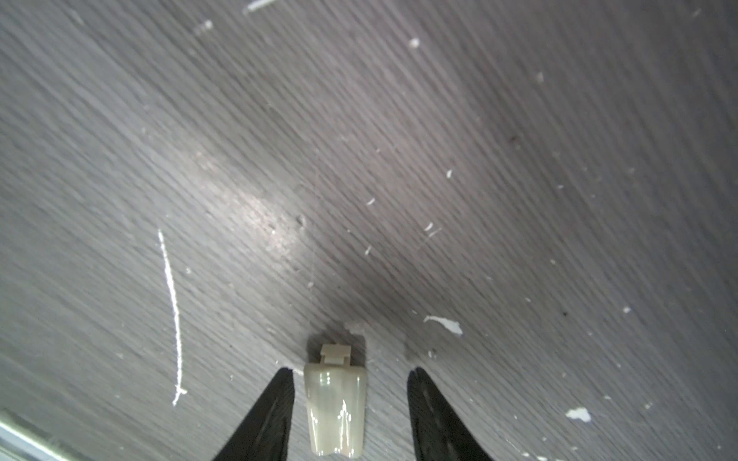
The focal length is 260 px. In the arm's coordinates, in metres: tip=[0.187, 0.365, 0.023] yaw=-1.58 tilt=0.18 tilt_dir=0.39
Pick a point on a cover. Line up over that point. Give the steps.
Cover: pixel (335, 402)
Spot straight below the gripper: (349, 372)
Offset right in the image ≈ -0.005 m
Offset up in the image ≈ -0.010 m
Image right, in the arm's axes = (cos(yaw), sin(yaw)) = (cos(-1.58), sin(-1.58)) = (-0.009, -1.000)
Image up, in the arm's axes = (-sin(yaw), cos(yaw)) = (1.000, -0.009)
Move = offset right * image right + offset up * image up = -0.005 * (-0.009, -1.000) + (-0.010) * (1.000, -0.009) = (-0.010, 0.005) m
New position = tip + move = (0.187, 0.365) + (-0.010, 0.005) = (0.177, 0.370) m
Length of the move = sqrt((-0.010)^2 + 0.005^2) = 0.011 m
Lined up before the move (within 0.02 m)? 0.011 < 0.02, so yes
